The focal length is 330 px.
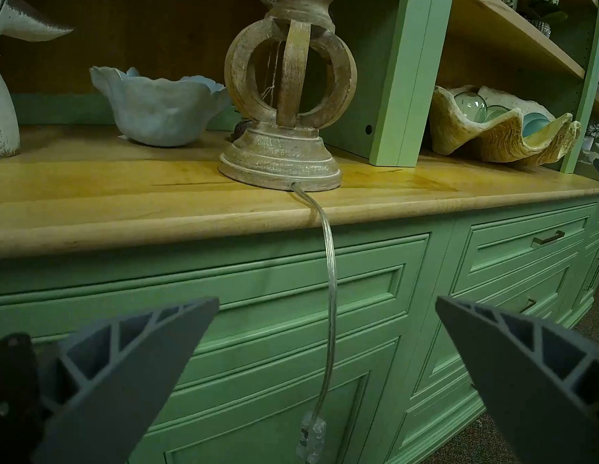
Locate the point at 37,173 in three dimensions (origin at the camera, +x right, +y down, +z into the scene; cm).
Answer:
(-25.9, -5.4, 29.7)

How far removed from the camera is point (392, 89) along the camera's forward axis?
0.470 metres

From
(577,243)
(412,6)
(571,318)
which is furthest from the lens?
(571,318)

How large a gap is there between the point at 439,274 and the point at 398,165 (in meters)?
0.196

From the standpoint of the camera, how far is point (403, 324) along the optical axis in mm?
513

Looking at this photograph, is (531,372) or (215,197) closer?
(531,372)

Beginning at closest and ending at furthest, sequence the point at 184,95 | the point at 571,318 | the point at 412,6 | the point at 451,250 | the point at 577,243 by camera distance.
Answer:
the point at 184,95, the point at 412,6, the point at 451,250, the point at 577,243, the point at 571,318

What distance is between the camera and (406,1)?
1.372 feet

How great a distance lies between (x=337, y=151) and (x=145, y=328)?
20.62 inches

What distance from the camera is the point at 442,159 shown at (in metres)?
0.717

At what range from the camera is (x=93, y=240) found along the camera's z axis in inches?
8.83

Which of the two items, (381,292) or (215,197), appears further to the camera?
(381,292)

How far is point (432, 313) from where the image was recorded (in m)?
0.556

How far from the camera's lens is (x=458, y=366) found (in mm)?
739

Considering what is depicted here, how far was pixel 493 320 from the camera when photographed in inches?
3.22

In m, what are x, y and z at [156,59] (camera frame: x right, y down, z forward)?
(-0.257, -0.301, 0.544)

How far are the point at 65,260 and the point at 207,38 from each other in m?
0.514

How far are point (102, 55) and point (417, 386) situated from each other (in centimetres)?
84.4

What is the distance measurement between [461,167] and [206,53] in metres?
0.562

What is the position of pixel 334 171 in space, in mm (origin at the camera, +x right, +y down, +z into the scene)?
(40, -69, 375)

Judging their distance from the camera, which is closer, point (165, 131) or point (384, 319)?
point (165, 131)

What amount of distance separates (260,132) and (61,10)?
430 mm

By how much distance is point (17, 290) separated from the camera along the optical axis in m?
0.211
